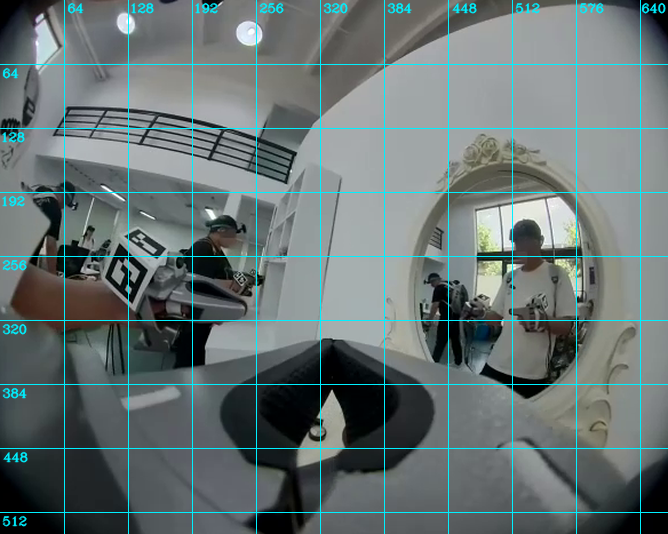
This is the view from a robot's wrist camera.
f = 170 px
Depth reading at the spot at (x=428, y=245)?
49.5 cm.

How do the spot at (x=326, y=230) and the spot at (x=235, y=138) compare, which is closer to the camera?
The spot at (x=326, y=230).

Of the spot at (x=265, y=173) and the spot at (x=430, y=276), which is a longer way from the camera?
The spot at (x=265, y=173).

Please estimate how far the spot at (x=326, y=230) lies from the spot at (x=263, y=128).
382.9 cm.

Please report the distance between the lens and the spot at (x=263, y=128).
305.9 cm.

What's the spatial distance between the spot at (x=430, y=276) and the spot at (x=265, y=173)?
365.1 cm.

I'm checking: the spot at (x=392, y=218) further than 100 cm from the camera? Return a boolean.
False

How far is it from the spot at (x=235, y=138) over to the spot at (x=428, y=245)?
402.8 cm.

